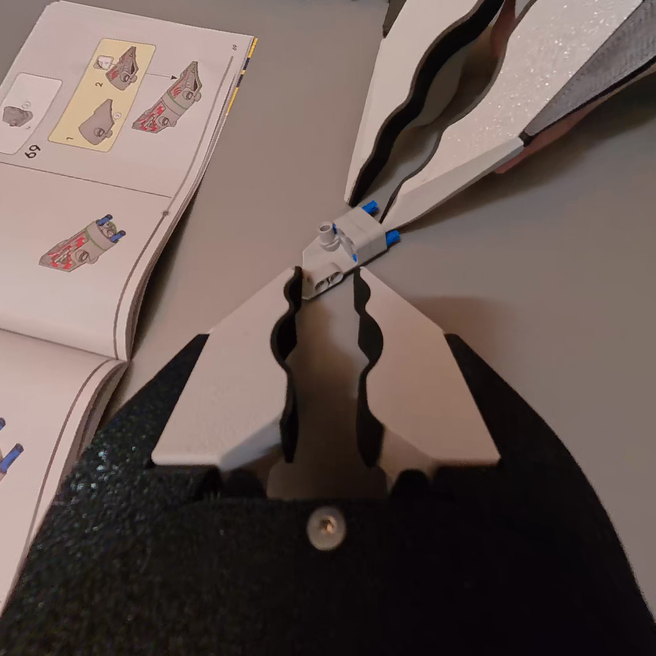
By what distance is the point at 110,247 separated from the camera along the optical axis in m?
0.143

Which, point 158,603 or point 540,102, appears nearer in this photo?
point 158,603

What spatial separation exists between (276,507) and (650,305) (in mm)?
187

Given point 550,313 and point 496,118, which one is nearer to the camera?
point 496,118

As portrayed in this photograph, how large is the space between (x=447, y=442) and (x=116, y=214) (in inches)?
6.62

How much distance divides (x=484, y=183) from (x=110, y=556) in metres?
0.191

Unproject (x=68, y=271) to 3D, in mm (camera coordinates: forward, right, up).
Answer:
(139, -112, 25)

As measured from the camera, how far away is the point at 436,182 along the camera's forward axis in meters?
0.124

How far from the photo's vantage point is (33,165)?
0.521 feet

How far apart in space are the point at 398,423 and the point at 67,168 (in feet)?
0.654

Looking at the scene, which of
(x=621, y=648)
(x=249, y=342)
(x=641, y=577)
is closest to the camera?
(x=621, y=648)

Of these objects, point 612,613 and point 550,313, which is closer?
point 612,613

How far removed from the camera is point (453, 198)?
15.9 cm

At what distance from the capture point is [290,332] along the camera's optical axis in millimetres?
106

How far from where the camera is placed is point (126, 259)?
0.464 ft

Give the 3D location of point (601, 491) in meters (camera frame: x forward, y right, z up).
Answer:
(0.135, 0.110, -0.065)

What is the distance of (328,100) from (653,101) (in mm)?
179

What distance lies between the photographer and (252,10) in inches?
7.19

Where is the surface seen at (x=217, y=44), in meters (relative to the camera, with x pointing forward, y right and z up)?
(0.177, -0.064, 0.165)

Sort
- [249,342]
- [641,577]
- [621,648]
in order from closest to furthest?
[621,648], [249,342], [641,577]

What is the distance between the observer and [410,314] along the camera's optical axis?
104mm

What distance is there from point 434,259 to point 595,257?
0.253 ft

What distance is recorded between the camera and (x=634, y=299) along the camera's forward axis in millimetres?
149
